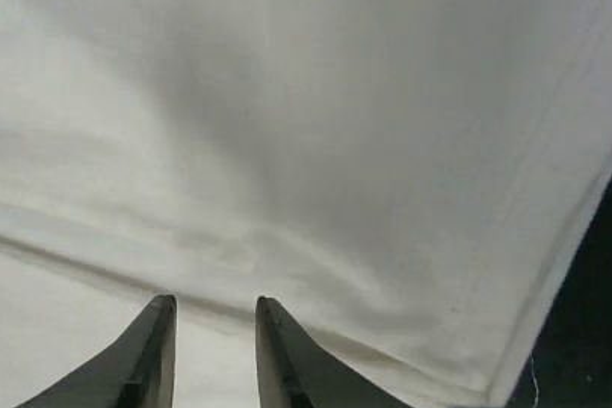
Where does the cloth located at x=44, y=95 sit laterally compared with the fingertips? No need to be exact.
Measured left/right from the fingertips, the cloth located at x=44, y=95 sits 5 centimetres left.

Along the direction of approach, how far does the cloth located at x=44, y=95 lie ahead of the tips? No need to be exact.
Projected onto the approach axis, the distance from the fingertips to the cloth located at x=44, y=95 comes to 7 centimetres.

